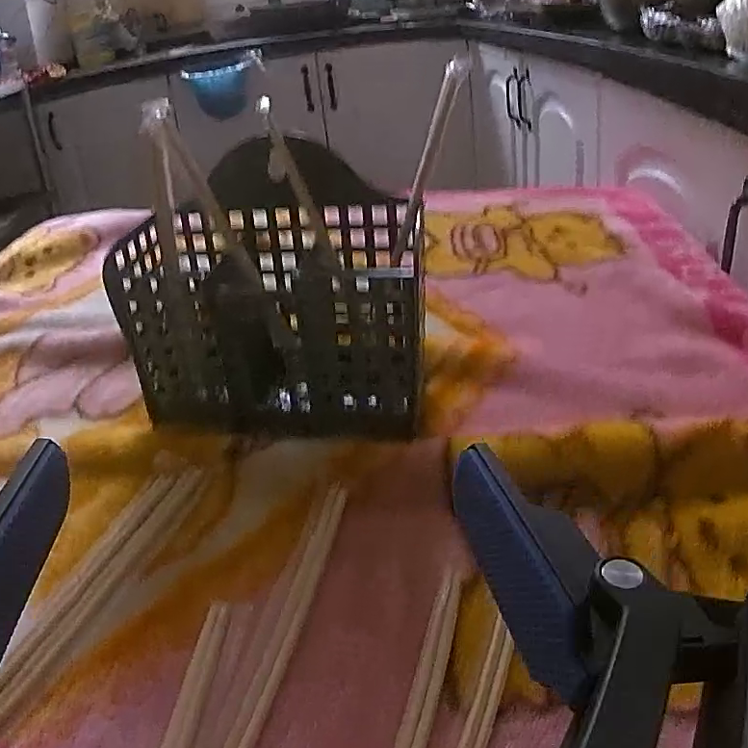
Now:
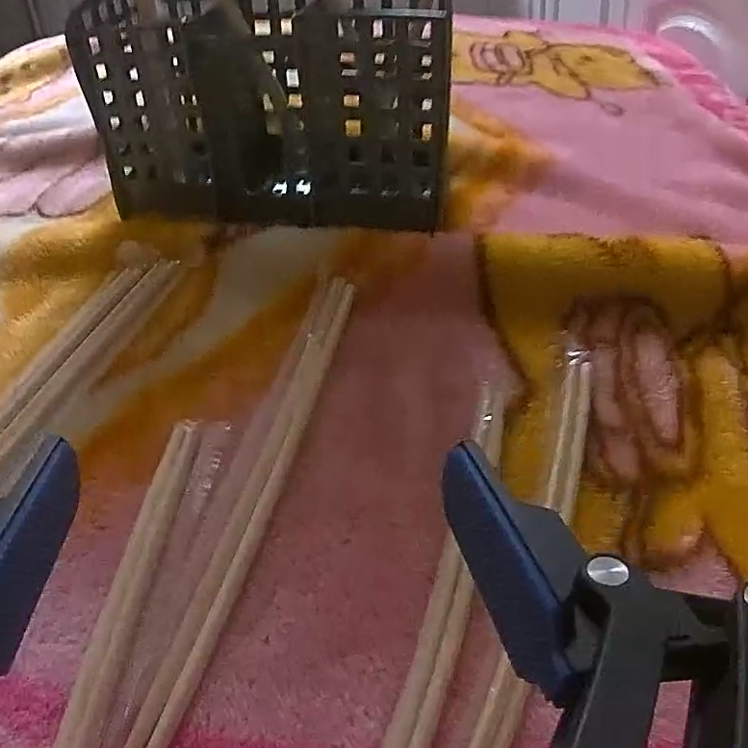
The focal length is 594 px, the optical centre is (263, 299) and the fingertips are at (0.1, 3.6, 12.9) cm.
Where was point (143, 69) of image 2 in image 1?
[168, 309]
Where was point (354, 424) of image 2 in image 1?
[347, 601]
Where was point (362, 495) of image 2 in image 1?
[353, 653]
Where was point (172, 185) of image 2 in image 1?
[195, 400]
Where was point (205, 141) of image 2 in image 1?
[218, 349]
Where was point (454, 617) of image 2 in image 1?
[419, 733]
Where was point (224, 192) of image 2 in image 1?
[238, 405]
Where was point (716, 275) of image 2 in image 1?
[647, 452]
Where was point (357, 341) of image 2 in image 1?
[349, 535]
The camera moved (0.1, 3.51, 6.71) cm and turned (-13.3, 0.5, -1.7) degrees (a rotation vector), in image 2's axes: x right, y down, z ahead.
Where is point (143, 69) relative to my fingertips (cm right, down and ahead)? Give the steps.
In image 1: (168, 309)
Lens distortion: too large to triangulate
Depth by eye ~ 25.6 cm
Right of the camera ~ -5.5 cm
Down from the camera ~ -10.6 cm
From the fingertips = (right, down, depth) - fingertips = (-5.5, -10.6, 25.6) - (0.1, 3.6, 12.9) = (-5.6, -14.2, 12.7) cm
If I closed now, would that point be between the fingertips? no
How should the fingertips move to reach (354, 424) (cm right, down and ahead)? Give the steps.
In image 1: (347, 601)
Lens distortion: too large to triangulate
Depth by eye ~ 19.5 cm
Right of the camera = (x - centre x) * depth / focal length = (354 - 263) * 19.5 / 594 = 3.0 cm
Down from the camera = (y - centre y) * depth / focal length = (424 - 299) * 19.5 / 594 = 4.1 cm
From the fingertips = (right, down, depth) - fingertips = (3.0, 4.1, 19.5) - (0.1, 3.6, 12.9) = (2.9, 0.5, 6.6) cm
If I closed now, would that point be between the fingertips? no
